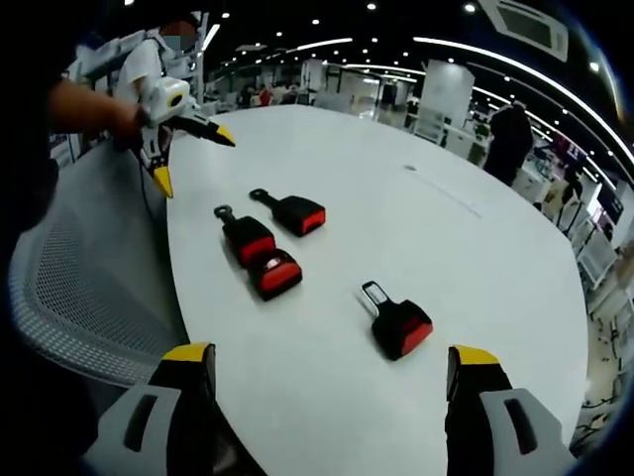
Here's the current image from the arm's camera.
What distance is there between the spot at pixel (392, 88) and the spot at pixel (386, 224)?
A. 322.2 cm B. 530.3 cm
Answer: B. 530.3 cm
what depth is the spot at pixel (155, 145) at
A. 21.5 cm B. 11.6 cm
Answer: A. 21.5 cm
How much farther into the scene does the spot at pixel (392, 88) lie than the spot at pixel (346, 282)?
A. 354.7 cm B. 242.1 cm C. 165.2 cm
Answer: A. 354.7 cm
